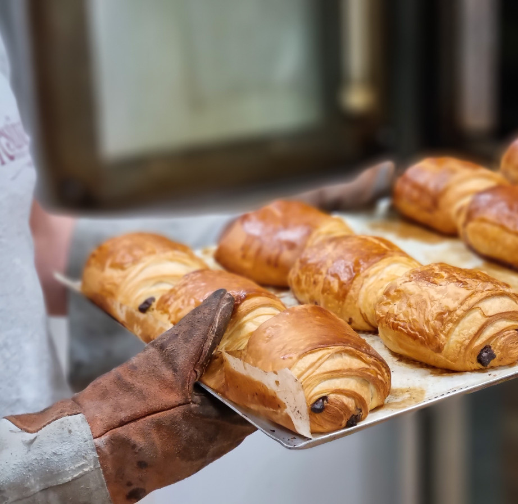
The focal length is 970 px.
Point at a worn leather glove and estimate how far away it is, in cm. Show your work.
Location: (353, 190)
Edge pixels: (291, 198), (394, 176)
Size in pixels = sqrt((394 - 291)^2 + (198 - 176)^2) = 105 px
Actual size: about 13.0 cm
Distance from the camera = focal length * actual size / size in pixels = 970 * 13.0 / 105 = 120.1 cm
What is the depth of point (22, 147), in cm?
93.9
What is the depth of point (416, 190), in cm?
115.2
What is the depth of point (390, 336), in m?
0.863
